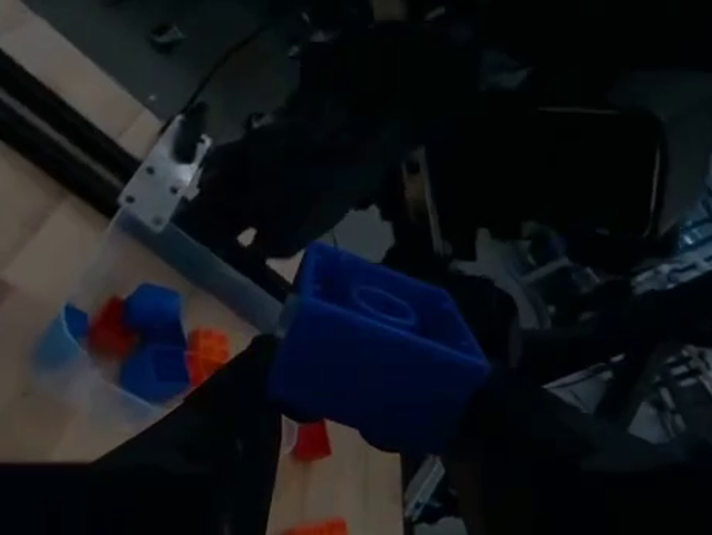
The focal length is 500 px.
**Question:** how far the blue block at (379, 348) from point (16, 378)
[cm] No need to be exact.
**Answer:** Roughly 34 cm in a straight line.

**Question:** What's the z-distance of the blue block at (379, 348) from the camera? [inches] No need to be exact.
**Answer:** The depth is 3 in.

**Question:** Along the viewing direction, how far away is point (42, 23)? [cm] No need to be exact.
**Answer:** It's about 50 cm away.

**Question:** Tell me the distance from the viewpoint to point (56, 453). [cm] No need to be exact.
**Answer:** It's 31 cm away.

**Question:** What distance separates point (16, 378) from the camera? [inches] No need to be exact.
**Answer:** Somewhere near 12 in.

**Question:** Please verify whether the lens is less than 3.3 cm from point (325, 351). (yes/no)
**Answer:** No

